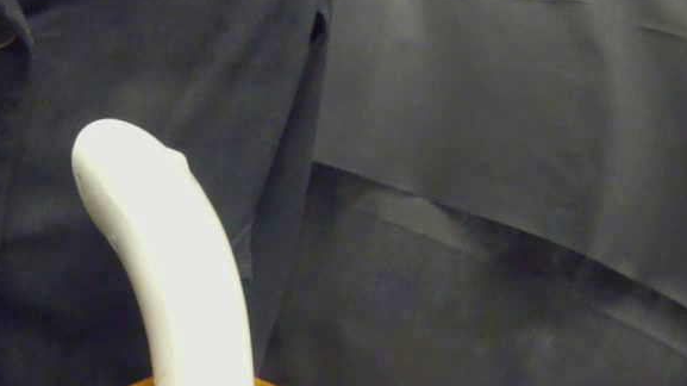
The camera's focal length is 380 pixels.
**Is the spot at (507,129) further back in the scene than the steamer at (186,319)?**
yes

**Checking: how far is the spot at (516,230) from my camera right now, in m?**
0.381 metres

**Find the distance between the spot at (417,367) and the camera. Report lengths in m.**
0.396 metres

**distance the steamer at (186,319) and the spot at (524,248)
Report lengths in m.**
0.364 metres

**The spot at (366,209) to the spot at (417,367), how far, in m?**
0.225 metres

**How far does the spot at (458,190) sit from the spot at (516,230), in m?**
0.084 metres

